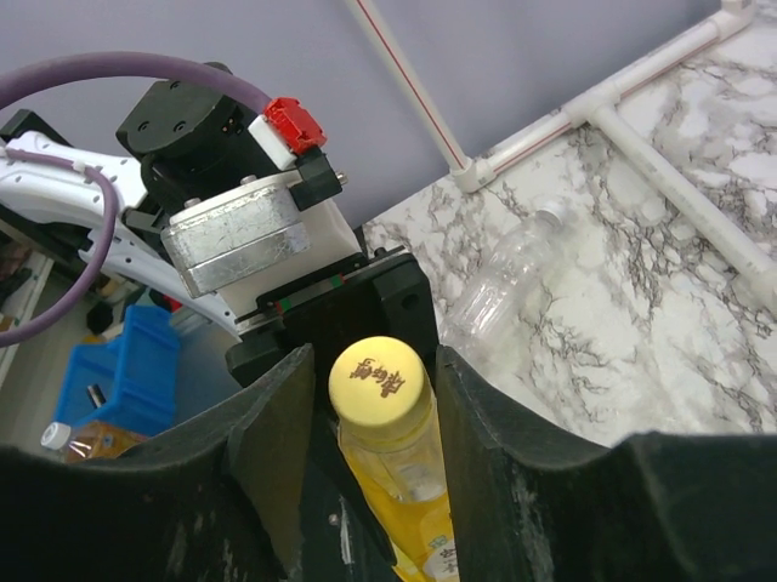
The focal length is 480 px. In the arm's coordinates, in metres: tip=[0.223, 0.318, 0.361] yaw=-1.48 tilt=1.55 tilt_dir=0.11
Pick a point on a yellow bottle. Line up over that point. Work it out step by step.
Yellow bottle: pixel (381, 394)
Where the gripper would land: (373, 356)
Error right in the image ≈ 0.004 m
Error up in the image ≈ -0.014 m
Image right, in the arm's axes = (cos(yaw), sin(yaw)) = (cos(-1.48), sin(-1.48)) = (0.091, -0.996)
Image up, in the arm's axes = (-sin(yaw), cos(yaw)) = (0.996, 0.091)
Move = error right × image right + error up × image up = 0.004 × (0.091, -0.996) + (-0.014) × (0.996, 0.091) = (-0.014, -0.005) m
New position = tip + move = (0.223, 0.318) + (-0.014, -0.005) = (0.209, 0.313) m
Length of the move = √((-0.014)² + (-0.005)²) = 0.015 m
Already lined up (within 0.02 m)? 0.015 < 0.02, so yes
